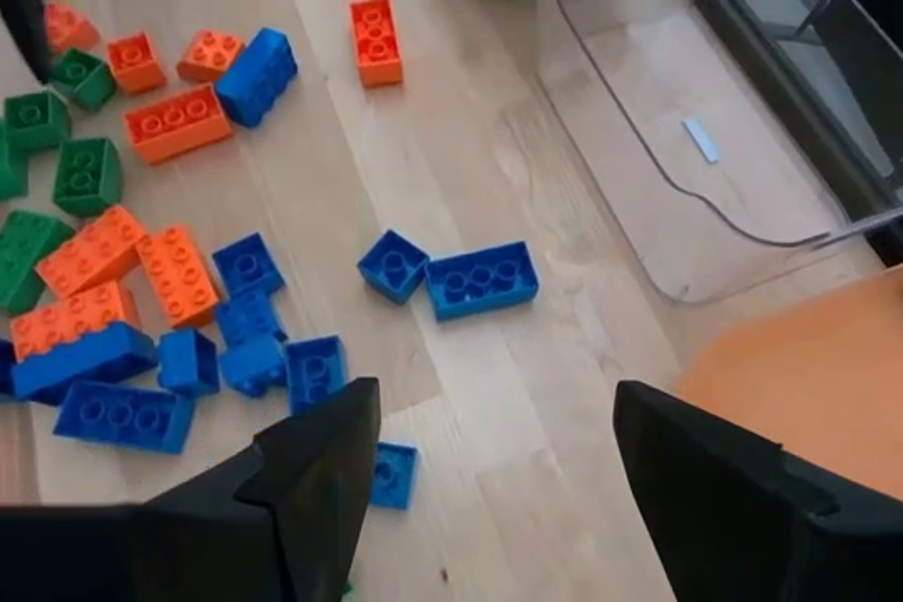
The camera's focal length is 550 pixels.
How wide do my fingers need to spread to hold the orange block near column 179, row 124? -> 1.5 inches
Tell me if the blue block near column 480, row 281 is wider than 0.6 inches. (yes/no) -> yes
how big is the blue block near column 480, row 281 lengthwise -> 2.6 inches
